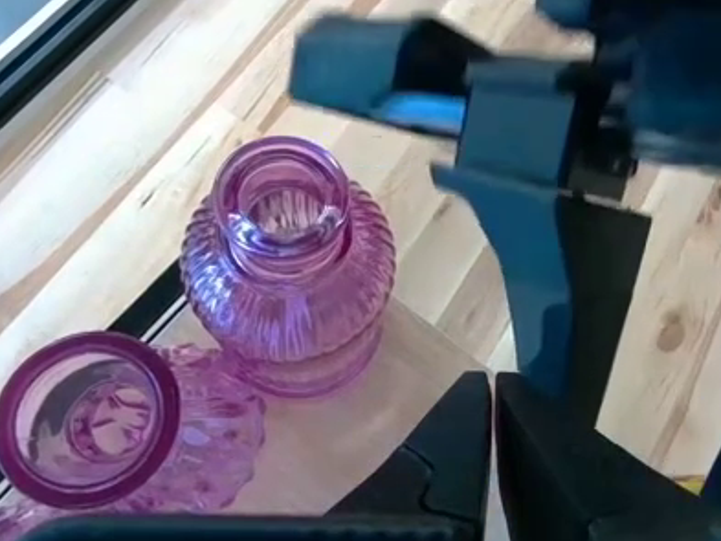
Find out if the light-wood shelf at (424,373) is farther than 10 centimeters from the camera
Yes

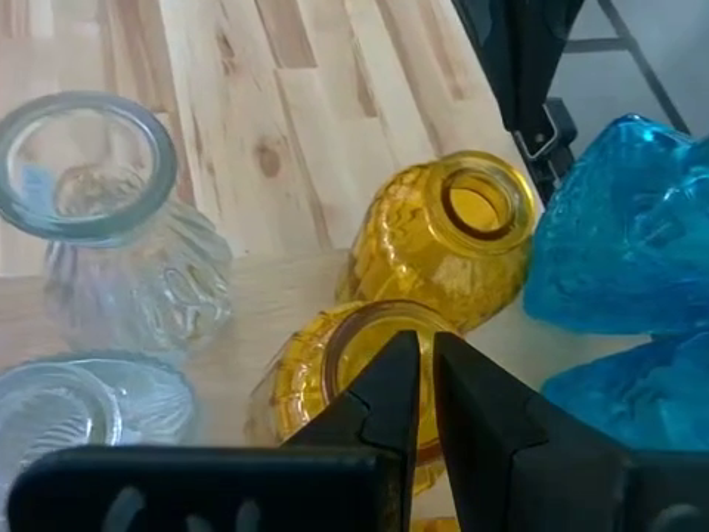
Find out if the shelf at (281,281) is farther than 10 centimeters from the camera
Yes

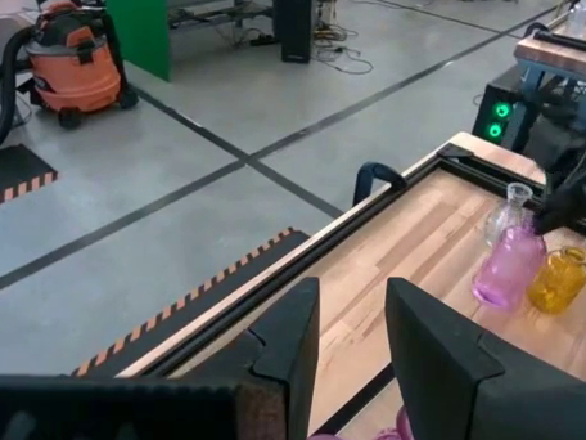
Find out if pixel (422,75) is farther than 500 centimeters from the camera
No

